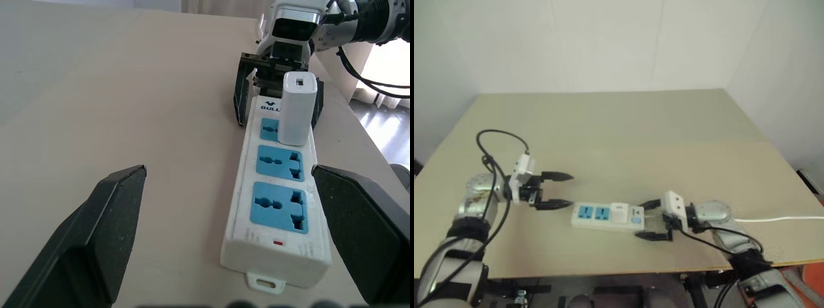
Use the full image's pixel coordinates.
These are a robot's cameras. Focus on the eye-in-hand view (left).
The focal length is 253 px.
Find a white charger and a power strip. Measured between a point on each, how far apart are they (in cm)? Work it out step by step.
White charger: pixel (296, 107), depth ≈ 18.0 cm
Power strip: pixel (276, 195), depth ≈ 16.0 cm
Difference in the image plane ≈ 6.3 cm
Depth difference = 18.0 - 16.0 = 2.0 cm
Straight-line distance = √(difference in the image plane² + depth difference²) = √(6.3² + 2.0²) = 6.6 cm
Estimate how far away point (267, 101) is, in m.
0.257
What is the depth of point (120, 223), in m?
0.074
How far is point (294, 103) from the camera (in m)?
0.178
